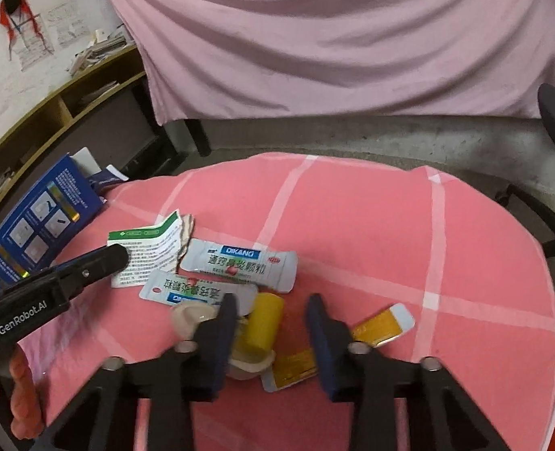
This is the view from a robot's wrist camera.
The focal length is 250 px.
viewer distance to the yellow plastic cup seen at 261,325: 10.8 centimeters
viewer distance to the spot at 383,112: 73.3 centimeters
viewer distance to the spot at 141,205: 21.8 centimeters
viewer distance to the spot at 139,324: 12.8 centimeters
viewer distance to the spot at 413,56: 54.0 centimeters
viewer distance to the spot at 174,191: 21.5 centimeters
